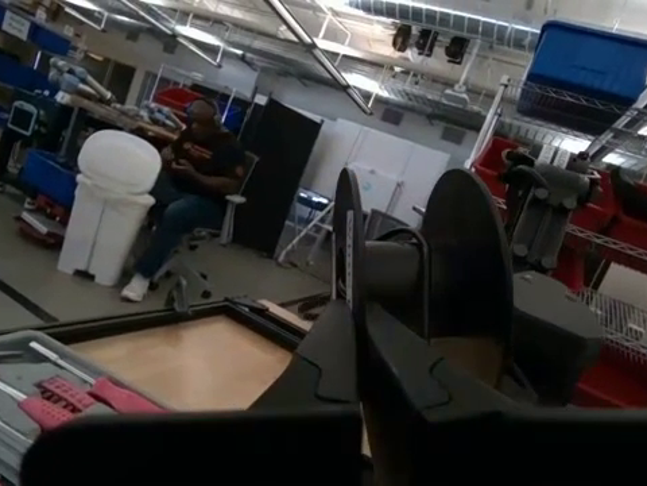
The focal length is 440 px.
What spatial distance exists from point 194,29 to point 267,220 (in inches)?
110.27

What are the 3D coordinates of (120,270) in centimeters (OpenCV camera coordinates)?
(-124.3, 16.9, 265.8)

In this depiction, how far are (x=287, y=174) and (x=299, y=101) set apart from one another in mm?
1361

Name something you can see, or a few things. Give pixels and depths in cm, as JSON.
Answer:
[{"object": "seated person", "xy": [192, 177], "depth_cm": 284.0}, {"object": "hub", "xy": [394, 270], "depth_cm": 13.8}]

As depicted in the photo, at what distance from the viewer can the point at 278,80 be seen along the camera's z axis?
5152 millimetres

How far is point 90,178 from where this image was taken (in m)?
2.523

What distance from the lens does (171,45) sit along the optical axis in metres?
5.194

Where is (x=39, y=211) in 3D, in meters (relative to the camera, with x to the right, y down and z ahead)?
(-2.082, -0.232, 3.173)

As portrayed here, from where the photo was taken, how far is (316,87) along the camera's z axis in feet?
16.684

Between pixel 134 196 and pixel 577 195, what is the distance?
8.298 feet

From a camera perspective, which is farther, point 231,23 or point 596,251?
point 231,23

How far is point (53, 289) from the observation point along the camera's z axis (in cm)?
240.2

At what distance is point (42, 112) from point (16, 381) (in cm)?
389.0

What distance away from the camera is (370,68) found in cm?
486.5

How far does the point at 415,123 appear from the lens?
15.659 ft

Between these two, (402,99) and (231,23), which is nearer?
(402,99)

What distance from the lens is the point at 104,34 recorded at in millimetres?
5091

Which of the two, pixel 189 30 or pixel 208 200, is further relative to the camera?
pixel 189 30
